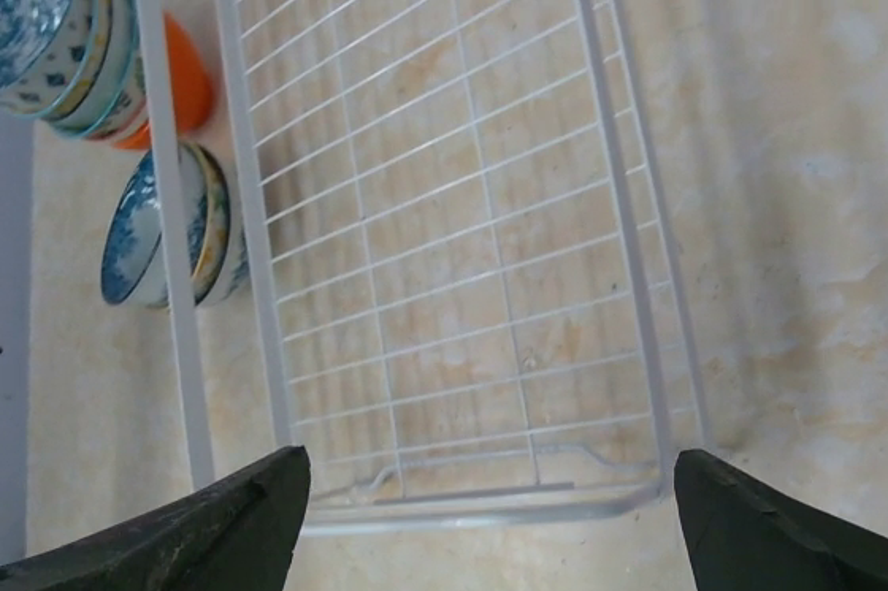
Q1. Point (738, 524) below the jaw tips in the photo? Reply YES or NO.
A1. YES

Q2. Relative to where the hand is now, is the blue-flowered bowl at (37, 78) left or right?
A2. Left

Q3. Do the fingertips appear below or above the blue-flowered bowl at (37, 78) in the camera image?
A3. Below

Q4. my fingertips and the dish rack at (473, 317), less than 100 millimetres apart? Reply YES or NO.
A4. NO

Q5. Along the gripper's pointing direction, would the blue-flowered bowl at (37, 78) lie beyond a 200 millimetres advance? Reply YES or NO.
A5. YES

